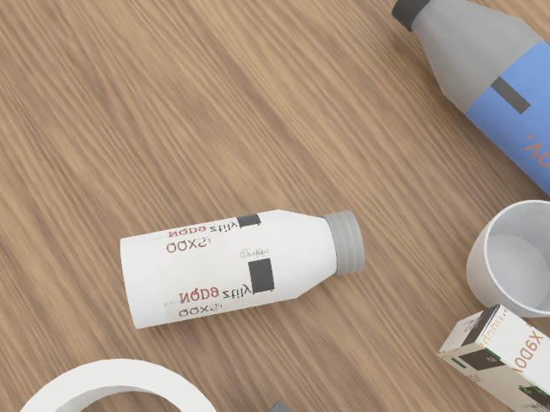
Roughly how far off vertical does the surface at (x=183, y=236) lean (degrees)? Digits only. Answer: 52
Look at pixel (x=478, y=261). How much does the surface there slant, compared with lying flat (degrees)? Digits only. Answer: 85
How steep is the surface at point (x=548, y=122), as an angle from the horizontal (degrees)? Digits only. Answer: 38
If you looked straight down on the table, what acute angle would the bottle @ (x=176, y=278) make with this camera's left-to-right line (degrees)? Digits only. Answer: 13
